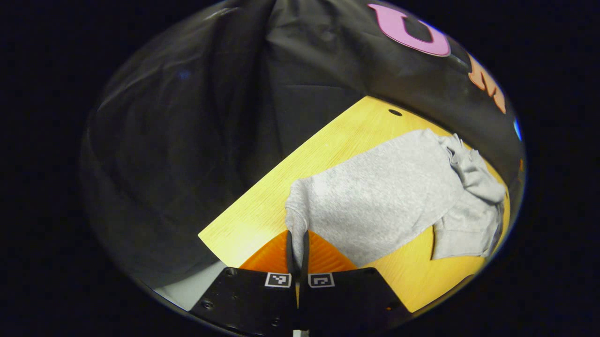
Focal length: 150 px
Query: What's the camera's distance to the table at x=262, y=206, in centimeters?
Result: About 16.8 centimeters.
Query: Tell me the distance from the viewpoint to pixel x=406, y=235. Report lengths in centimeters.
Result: About 12.5 centimeters from the camera.
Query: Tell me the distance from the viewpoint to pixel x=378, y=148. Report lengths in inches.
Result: Roughly 9.3 inches.
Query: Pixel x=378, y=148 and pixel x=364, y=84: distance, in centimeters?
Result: Somewhere around 42.6 centimeters.
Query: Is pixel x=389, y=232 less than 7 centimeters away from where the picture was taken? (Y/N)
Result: N
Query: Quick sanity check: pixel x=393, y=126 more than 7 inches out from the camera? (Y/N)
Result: Y
